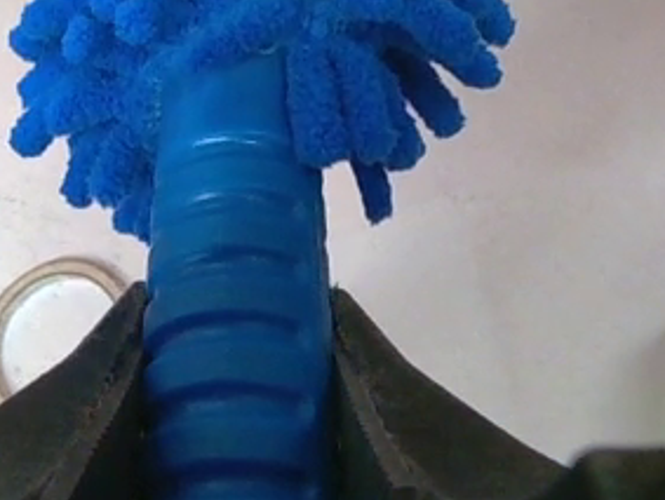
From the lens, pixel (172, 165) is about 12.4 cm away.
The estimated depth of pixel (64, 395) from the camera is 9.8 cm.
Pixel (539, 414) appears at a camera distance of 43.0 cm.
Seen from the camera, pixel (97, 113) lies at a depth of 14.1 cm.
